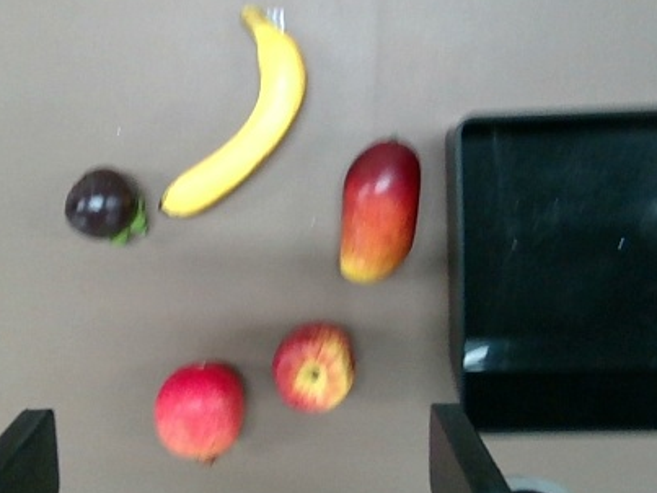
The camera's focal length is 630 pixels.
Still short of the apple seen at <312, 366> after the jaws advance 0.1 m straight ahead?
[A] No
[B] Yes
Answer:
[B] Yes
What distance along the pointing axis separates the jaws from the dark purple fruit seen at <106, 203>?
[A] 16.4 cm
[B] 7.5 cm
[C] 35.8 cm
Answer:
[C] 35.8 cm
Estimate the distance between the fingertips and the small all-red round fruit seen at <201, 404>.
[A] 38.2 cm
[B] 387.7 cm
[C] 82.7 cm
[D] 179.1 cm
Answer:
[A] 38.2 cm
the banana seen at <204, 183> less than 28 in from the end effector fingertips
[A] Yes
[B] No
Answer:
[A] Yes
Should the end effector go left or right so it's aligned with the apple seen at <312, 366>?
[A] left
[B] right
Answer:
[B] right
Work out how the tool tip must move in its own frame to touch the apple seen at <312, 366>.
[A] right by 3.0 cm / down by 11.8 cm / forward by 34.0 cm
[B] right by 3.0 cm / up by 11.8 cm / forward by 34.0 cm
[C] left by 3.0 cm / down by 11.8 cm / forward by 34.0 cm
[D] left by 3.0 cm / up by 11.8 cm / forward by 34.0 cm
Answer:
[A] right by 3.0 cm / down by 11.8 cm / forward by 34.0 cm
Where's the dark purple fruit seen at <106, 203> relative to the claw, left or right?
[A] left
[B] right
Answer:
[A] left
